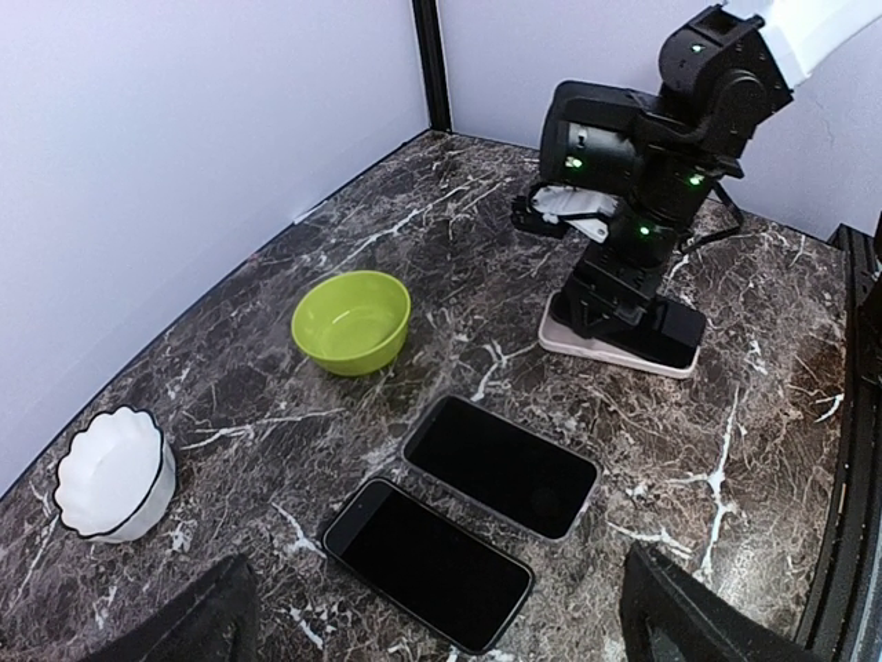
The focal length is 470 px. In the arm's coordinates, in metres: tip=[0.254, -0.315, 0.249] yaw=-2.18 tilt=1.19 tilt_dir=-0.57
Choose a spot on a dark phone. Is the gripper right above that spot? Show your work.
Dark phone: at (458, 585)
Where the gripper would land: (483, 659)
Offset right in the image ≈ -0.015 m
Offset up in the image ≈ 0.054 m
Image right, in the arm's axes = (cos(yaw), sin(yaw)) = (cos(-2.18), sin(-2.18)) = (-0.572, -0.820)
Image up, in the arm's axes = (-sin(yaw), cos(yaw)) = (0.820, -0.572)
Move = offset right × image right + offset up × image up = -0.015 × (-0.572, -0.820) + 0.054 × (0.820, -0.572) = (0.053, -0.019) m
Goal = tip + move = (0.254, -0.315) + (0.053, -0.019) = (0.307, -0.334) m
Length of the move = √(0.053² + (-0.019)²) = 0.056 m
Lined up (within 0.02 m)? 0.056 ≥ 0.02, so no
